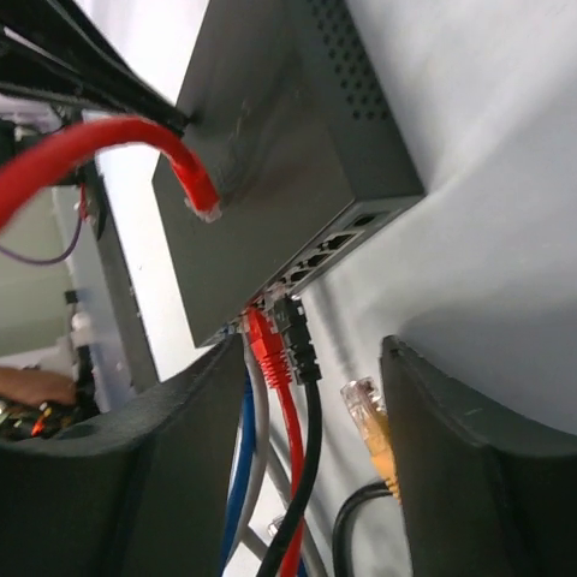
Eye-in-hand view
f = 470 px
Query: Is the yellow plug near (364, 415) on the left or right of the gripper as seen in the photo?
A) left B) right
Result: B)
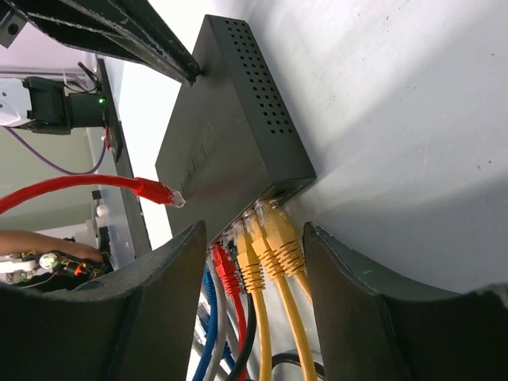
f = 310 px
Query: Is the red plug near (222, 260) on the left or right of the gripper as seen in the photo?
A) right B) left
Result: B)
